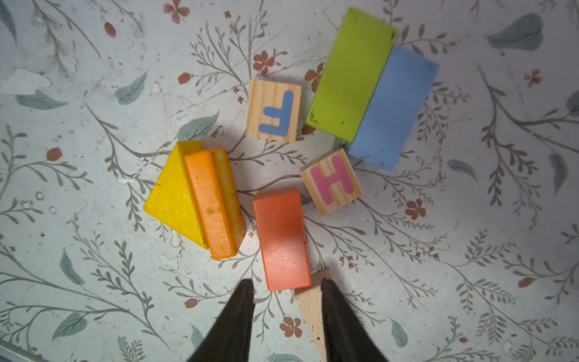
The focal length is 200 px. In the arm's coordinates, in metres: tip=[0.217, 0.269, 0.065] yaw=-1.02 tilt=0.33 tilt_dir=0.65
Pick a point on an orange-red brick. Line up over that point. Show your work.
Orange-red brick: at (280, 250)
Where the gripper would land: (287, 252)
Offset right in the picture ≈ -0.005 m
Offset up in the picture ≈ 0.002 m
Picture right, in the arm's axes = (cos(yaw), sin(yaw)) = (cos(-1.02), sin(-1.02)) = (0.523, -0.852)
Picture up, in the arm's axes = (-sin(yaw), cos(yaw)) = (0.852, 0.523)
Move = offset right × picture right + offset up × picture up = -0.005 × (0.523, -0.852) + 0.002 × (0.852, 0.523) = (-0.001, 0.005) m
Target = tip + move = (0.217, 0.269) + (-0.001, 0.005) = (0.216, 0.274) m
Length of the move = √((-0.001)² + 0.005²) = 0.005 m
Lined up before the move (within 0.02 m)? 0.005 < 0.02, so yes
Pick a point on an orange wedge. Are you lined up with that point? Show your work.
Orange wedge: at (209, 203)
Where the gripper would land: (287, 252)
Offset right in the picture ≈ -0.042 m
Offset up in the picture ≈ 0.034 m
Picture right, in the arm's axes = (cos(yaw), sin(yaw)) = (cos(-1.02), sin(-1.02)) = (0.523, -0.852)
Picture up, in the arm's axes = (-sin(yaw), cos(yaw)) = (0.852, 0.523)
Move = offset right × picture right + offset up × picture up = -0.042 × (0.523, -0.852) + 0.034 × (0.852, 0.523) = (0.007, 0.054) m
Target = tip + move = (0.217, 0.269) + (0.007, 0.054) = (0.224, 0.323) m
Length of the move = √(0.007² + 0.054²) = 0.054 m
Lined up (within 0.02 m)? 0.054 ≥ 0.02, so no
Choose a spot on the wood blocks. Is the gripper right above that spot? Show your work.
Wood blocks: at (283, 219)
Where the gripper would land: (287, 252)
Offset right in the picture ≈ -0.003 m
Offset up in the picture ≈ 0.020 m
Picture right, in the arm's axes = (cos(yaw), sin(yaw)) = (cos(-1.02), sin(-1.02)) = (0.523, -0.852)
Picture up, in the arm's axes = (-sin(yaw), cos(yaw)) = (0.852, 0.523)
Move = offset right × picture right + offset up × picture up = -0.003 × (0.523, -0.852) + 0.020 × (0.852, 0.523) = (0.015, 0.013) m
Target = tip + move = (0.217, 0.269) + (0.015, 0.013) = (0.232, 0.282) m
Length of the move = √(0.015² + 0.013²) = 0.01985 m
Lined up (within 0.02 m)? 0.01985 < 0.02, so yes
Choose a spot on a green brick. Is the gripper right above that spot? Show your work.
Green brick: at (351, 75)
Where the gripper would land: (287, 252)
Offset right in the picture ≈ 0.036 m
Offset up in the picture ≈ 0.100 m
Picture right, in the arm's axes = (cos(yaw), sin(yaw)) = (cos(-1.02), sin(-1.02)) = (0.523, -0.852)
Picture up, in the arm's axes = (-sin(yaw), cos(yaw)) = (0.852, 0.523)
Move = offset right × picture right + offset up × picture up = 0.036 × (0.523, -0.852) + 0.100 × (0.852, 0.523) = (0.104, 0.022) m
Target = tip + move = (0.217, 0.269) + (0.104, 0.022) = (0.321, 0.291) m
Length of the move = √(0.104² + 0.022²) = 0.106 m
Lined up (within 0.02 m)? 0.106 ≥ 0.02, so no
